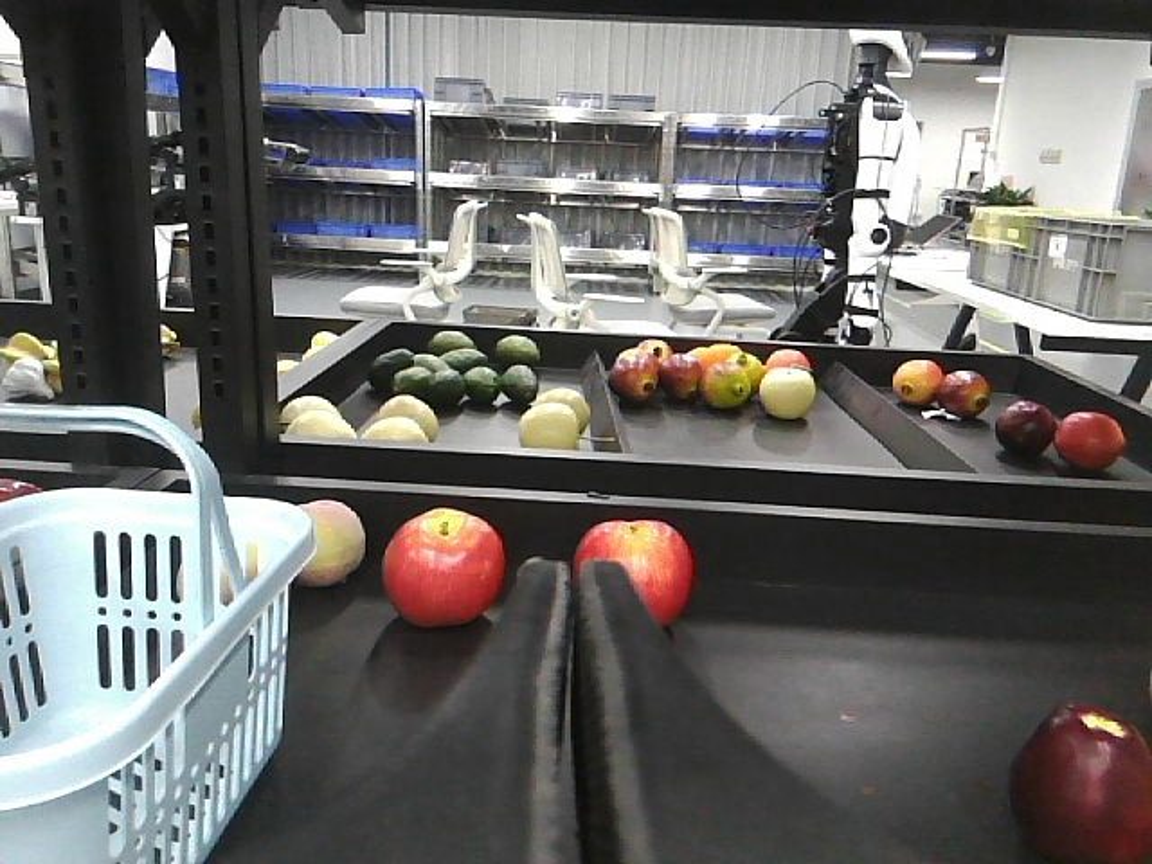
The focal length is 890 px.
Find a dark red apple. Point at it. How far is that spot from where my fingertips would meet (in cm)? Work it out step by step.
Where the fingertips would meet: pixel (572, 628), depth ~ 12.0 cm
Dark red apple: pixel (1026, 427), depth ~ 119.6 cm
Forward = object depth - fingertip depth = 119.6 - 12.0 = 107.6 cm
Right of the fingertips ~ 60.7 cm
Down from the fingertips ~ -0.2 cm
Straight-line distance = sqrt(forward**2 + right**2 + down**2) = sqrt(107.6**2 + 60.7**2 + (-0.2)**2) = 123.5 cm
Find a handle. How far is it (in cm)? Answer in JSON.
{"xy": [42, 414], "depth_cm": 40.0}
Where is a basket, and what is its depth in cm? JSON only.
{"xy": [105, 697], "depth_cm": 58.6}
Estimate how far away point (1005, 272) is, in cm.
239.6
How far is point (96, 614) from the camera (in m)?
0.578
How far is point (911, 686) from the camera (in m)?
0.670
